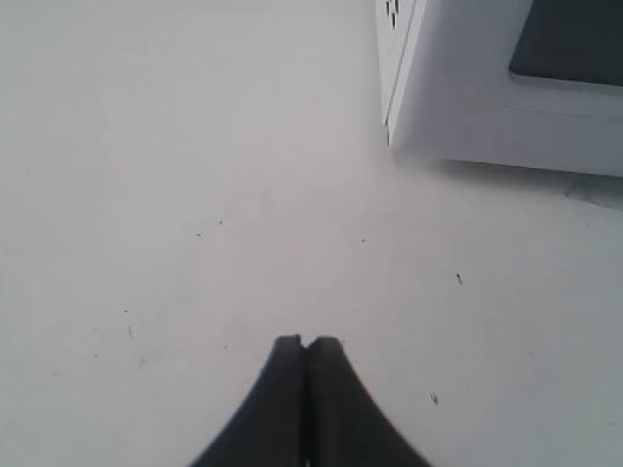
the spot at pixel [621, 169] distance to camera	35 cm
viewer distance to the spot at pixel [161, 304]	27 cm
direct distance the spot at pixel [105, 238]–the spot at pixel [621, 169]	29 cm
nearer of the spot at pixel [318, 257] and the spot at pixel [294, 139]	the spot at pixel [318, 257]
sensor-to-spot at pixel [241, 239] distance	31 cm
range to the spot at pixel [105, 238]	30 cm
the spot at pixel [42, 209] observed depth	31 cm
